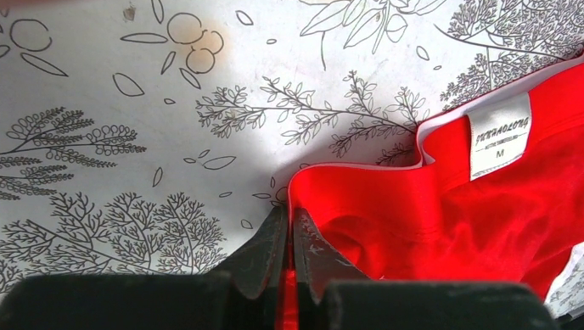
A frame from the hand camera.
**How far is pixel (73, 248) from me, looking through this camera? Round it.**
12 cm

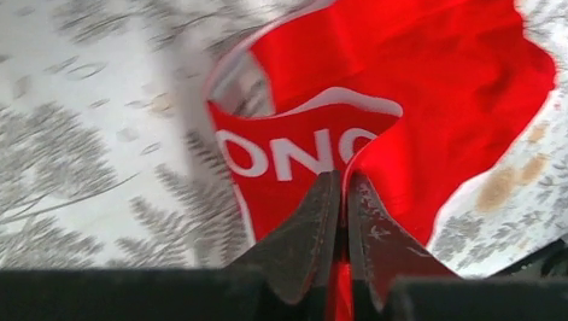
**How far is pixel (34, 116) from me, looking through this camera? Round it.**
19 cm

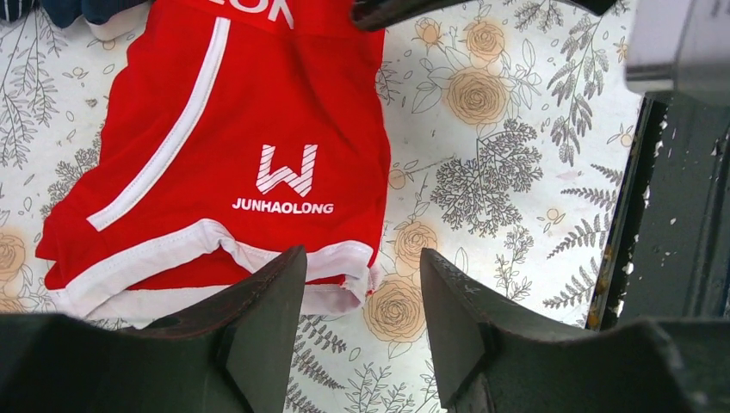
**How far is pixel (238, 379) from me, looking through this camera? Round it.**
7 cm

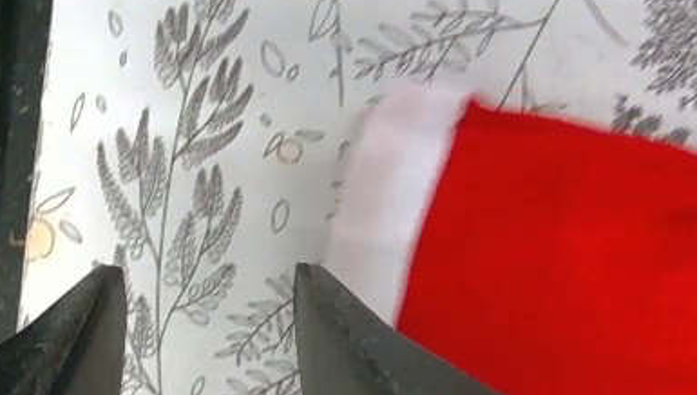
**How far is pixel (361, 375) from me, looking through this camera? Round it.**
9 cm

